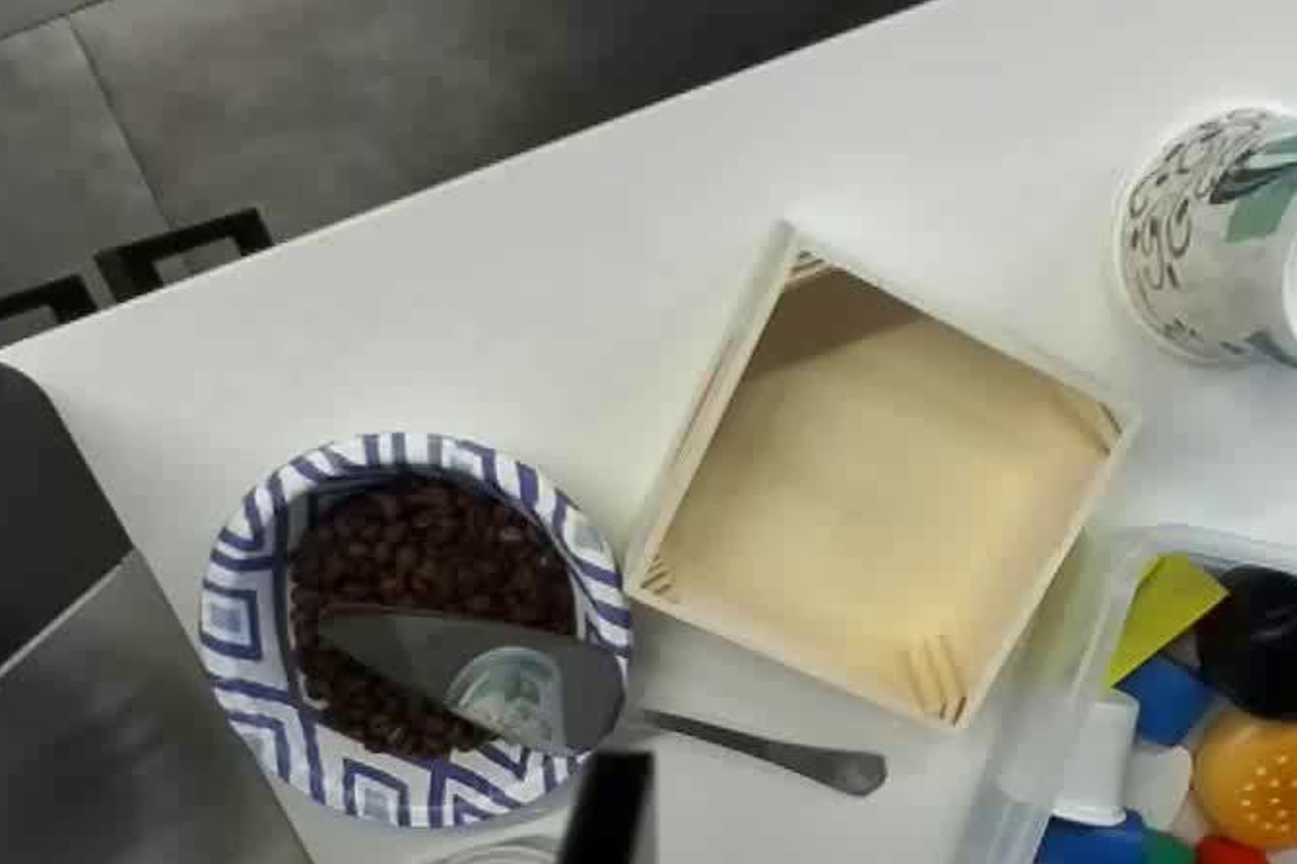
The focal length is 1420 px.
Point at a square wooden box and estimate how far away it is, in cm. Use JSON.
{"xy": [880, 490], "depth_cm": 53.2}
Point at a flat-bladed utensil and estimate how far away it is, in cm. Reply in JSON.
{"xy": [523, 684], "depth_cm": 53.0}
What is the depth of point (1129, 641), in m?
0.535
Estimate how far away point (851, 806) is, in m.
0.580
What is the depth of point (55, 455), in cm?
51.4
